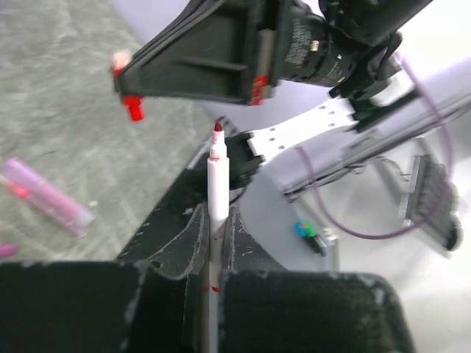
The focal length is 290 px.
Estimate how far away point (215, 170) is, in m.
0.117
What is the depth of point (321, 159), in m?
0.819
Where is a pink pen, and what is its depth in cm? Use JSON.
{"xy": [28, 185], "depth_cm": 33.9}
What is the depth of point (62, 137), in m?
0.415
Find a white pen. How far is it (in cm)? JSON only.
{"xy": [218, 161], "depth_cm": 11.6}
